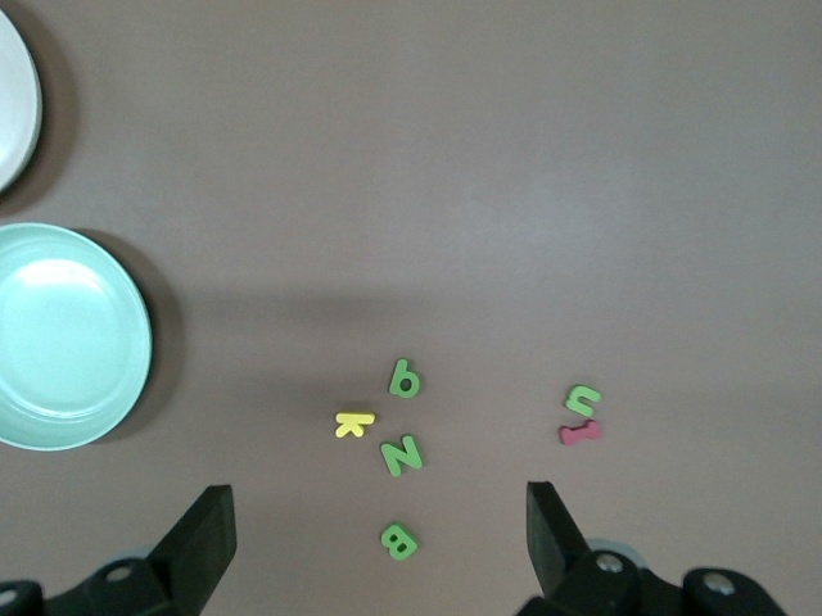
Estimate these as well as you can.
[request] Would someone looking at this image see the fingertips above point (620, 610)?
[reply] yes
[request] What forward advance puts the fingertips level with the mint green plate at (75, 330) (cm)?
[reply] about 28.7 centimeters
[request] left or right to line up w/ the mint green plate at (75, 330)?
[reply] left
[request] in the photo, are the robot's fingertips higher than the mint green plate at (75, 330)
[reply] no
